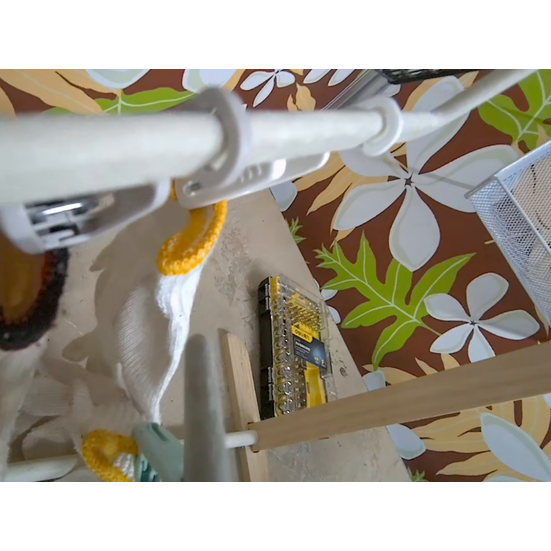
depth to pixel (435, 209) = 643 millimetres
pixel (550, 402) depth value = 607 millimetres
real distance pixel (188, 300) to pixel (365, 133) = 76 millimetres
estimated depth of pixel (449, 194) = 630 millimetres
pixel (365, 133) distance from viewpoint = 103 millimetres
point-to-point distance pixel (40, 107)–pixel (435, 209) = 562 millimetres
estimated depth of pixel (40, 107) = 311 millimetres
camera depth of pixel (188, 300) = 135 millimetres
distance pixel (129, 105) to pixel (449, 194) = 482 millimetres
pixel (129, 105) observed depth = 376 millimetres
